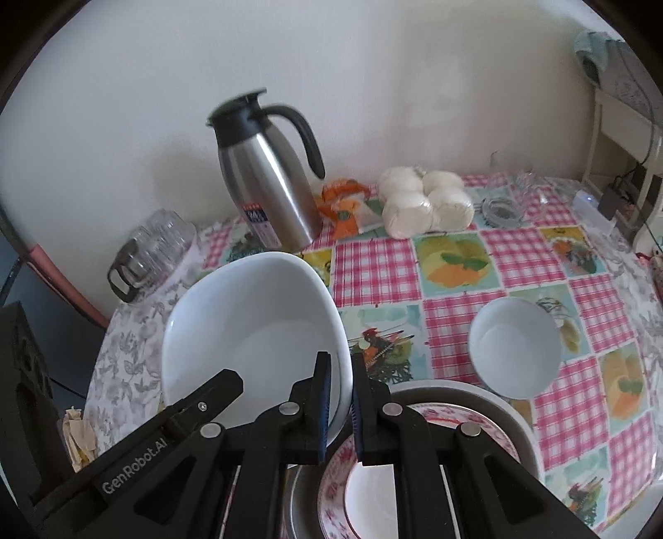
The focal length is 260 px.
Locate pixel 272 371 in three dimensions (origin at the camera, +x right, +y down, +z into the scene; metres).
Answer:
(-0.043, 0.053, 0.161)

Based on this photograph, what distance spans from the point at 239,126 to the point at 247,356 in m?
0.299

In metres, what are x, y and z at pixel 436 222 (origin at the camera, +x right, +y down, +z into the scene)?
(0.153, -0.108, 0.360)

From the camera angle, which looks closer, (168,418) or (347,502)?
(168,418)

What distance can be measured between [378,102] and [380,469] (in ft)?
1.862

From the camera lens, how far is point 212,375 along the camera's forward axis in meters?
0.150

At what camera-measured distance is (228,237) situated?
521 mm

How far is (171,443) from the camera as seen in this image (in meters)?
0.070

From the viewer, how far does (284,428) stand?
7.0 cm

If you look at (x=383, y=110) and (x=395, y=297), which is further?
(x=383, y=110)

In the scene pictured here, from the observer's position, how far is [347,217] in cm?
39.7

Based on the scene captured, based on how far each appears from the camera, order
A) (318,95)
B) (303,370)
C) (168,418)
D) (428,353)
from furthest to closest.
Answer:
(318,95) → (428,353) → (303,370) → (168,418)

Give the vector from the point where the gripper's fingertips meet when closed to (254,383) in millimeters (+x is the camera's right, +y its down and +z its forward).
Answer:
(-57, 25, 29)

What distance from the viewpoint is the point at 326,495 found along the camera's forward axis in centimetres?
16.8

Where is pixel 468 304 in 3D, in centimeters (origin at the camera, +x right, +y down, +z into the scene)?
(17.2, 1.6, 30.1)

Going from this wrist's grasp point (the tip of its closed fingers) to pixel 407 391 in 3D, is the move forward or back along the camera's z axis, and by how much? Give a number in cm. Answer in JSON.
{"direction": "forward", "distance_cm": 7.8}

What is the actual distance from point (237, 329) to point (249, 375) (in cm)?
3.2

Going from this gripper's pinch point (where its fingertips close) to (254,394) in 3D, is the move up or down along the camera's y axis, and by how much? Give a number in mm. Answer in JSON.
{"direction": "down", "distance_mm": 31}

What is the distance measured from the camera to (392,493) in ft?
0.588

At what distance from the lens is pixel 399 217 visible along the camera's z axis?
0.352 metres

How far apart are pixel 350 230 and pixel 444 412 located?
0.302 meters

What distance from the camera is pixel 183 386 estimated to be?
126 mm

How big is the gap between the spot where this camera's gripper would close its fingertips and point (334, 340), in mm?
30

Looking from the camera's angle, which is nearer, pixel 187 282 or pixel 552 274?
pixel 552 274

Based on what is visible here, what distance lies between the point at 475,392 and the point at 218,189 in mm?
638

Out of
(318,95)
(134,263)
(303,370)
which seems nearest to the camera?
(303,370)

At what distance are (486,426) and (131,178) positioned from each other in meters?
0.873
